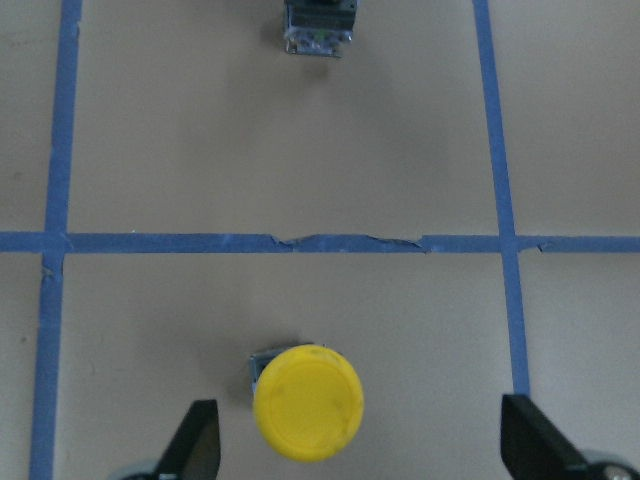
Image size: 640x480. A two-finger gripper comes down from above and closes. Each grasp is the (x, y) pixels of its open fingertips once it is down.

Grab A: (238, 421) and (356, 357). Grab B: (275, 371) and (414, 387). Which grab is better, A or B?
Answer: A

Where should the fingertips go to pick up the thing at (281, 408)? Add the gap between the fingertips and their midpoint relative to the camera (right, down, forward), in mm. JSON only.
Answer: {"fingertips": [[239, 442], [356, 341]], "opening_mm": 61, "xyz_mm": [-9, 61, 188]}

